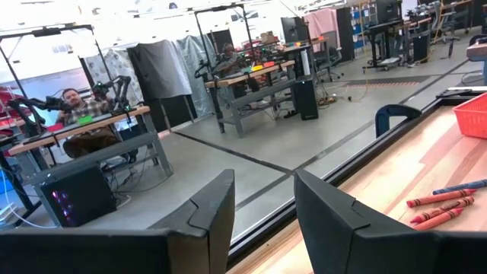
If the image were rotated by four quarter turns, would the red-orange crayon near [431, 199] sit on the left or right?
right
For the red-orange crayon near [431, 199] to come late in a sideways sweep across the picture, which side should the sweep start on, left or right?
left
